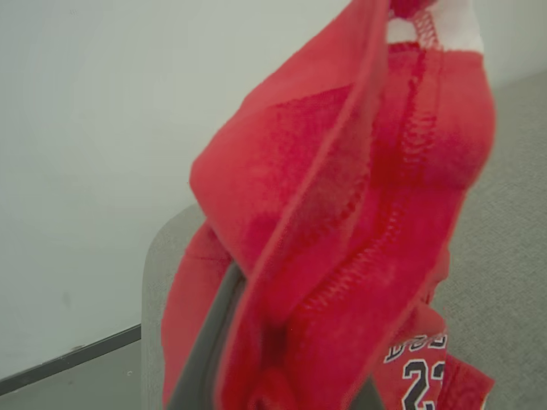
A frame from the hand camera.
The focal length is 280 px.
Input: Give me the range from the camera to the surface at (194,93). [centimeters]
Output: 32.6 centimeters.
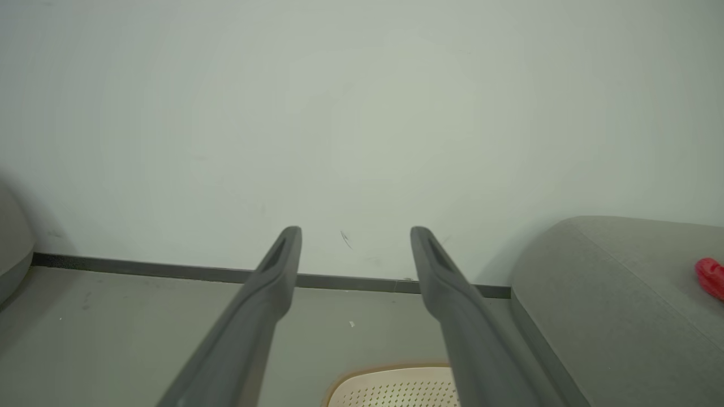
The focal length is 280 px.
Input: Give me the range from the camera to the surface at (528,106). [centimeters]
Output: 51.7 centimeters.
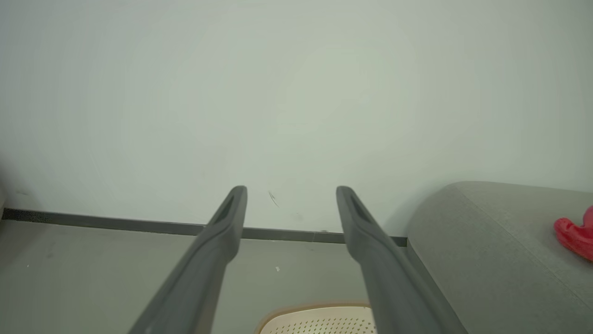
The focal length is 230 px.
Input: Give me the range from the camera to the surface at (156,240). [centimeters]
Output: 63.9 centimeters.
